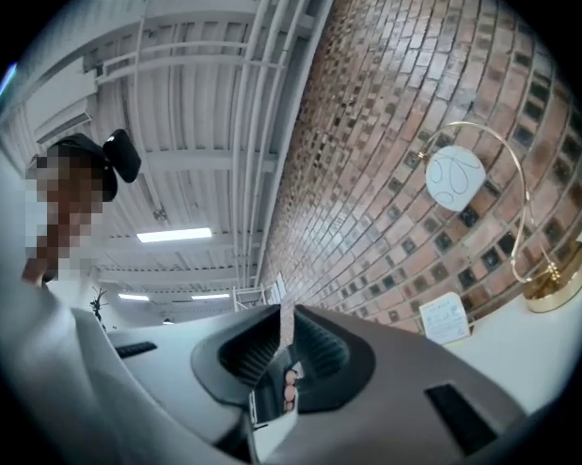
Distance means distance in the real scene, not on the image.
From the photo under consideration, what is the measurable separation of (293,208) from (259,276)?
2746mm

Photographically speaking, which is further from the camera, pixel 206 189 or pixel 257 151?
pixel 206 189

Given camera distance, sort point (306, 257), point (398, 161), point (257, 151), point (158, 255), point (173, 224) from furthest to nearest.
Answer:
point (158, 255) > point (173, 224) > point (257, 151) > point (306, 257) > point (398, 161)

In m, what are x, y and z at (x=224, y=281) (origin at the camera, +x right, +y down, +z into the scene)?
(-2.042, 1.504, 3.983)

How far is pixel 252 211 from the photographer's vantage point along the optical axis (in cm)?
207.7

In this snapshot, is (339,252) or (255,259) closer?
(339,252)

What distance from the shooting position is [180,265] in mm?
3307

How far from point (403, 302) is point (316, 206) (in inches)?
28.03

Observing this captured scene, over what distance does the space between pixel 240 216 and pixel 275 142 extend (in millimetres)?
1239

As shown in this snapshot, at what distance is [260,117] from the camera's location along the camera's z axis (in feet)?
3.811

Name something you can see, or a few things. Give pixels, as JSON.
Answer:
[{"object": "small round white card", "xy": [454, 178]}]

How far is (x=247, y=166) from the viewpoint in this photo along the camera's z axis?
1.491 m

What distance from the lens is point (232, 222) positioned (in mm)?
2710

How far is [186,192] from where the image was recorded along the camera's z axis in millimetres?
1903

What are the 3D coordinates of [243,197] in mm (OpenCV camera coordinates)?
(-689, -502, 1951)

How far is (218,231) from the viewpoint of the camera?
9.173ft

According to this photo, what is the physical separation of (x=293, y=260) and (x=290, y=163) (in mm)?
935

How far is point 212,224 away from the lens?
2.579 metres
